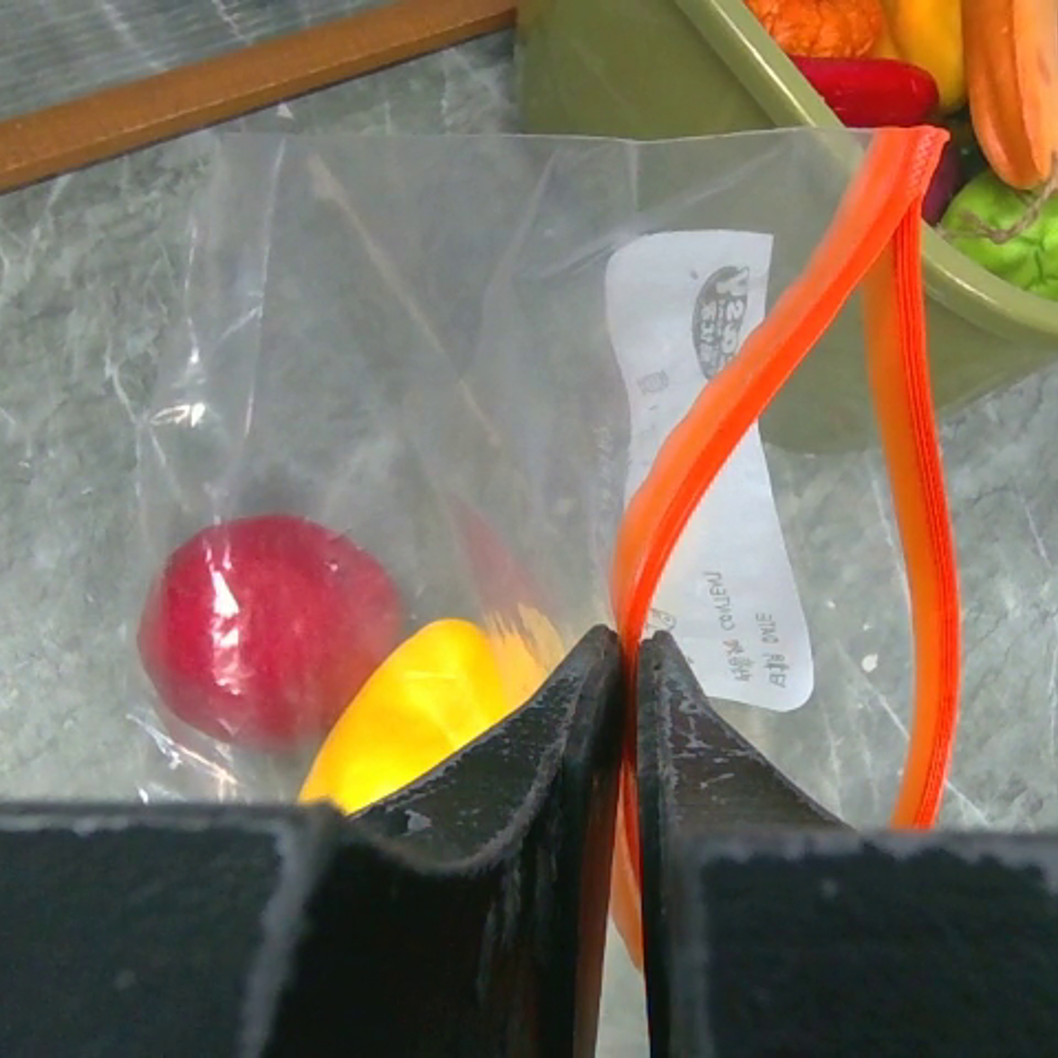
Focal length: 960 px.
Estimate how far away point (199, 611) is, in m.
0.267
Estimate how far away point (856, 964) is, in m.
0.032
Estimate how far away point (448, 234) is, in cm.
38.9
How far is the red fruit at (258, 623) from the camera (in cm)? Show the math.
True size ≈ 6.5 cm
Endpoints: (173, 556), (351, 697)
Apparent size = √((351 − 173)² + (697 − 556)²) = 227 px
Distance from the camera = focal length × true size / apparent size = 960 × 6.5 / 227 = 27.5 cm
